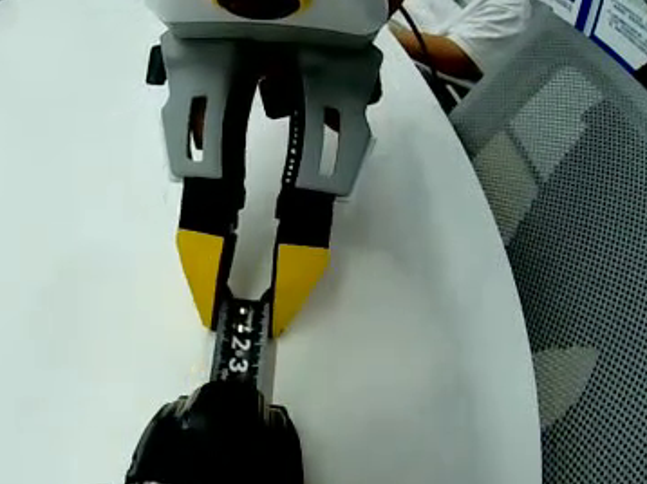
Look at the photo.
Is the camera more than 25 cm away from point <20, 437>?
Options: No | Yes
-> No
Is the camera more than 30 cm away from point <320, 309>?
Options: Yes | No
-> No
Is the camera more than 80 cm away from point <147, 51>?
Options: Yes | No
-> No
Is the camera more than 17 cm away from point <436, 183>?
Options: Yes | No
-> Yes
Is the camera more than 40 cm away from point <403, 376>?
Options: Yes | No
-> No
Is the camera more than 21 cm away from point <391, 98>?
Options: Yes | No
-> Yes
